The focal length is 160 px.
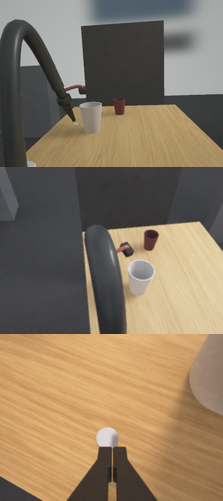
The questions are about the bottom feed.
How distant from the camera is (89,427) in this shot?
15.9 cm

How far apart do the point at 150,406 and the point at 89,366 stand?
0.07 metres

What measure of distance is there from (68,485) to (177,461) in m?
0.11

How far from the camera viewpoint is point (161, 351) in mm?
139

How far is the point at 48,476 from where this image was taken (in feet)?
0.57

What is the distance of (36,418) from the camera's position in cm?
17.1

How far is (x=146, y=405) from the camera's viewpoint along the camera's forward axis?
0.14 metres

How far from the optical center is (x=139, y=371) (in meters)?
0.14

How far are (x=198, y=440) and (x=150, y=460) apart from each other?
4.5 centimetres

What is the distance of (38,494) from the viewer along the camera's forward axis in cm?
17.9

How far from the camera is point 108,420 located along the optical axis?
15.4 cm

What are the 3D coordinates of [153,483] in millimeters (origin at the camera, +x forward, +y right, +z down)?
(151, 40, 62)

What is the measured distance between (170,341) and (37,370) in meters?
0.13

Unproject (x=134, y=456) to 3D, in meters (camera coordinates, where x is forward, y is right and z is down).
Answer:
(0.152, 0.022, 0.038)

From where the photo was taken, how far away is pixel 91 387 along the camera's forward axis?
15.5 centimetres

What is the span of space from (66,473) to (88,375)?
10.5 centimetres

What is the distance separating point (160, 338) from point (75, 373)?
0.08 metres

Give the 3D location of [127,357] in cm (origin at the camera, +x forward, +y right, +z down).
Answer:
(14.5, 1.4, -5.5)
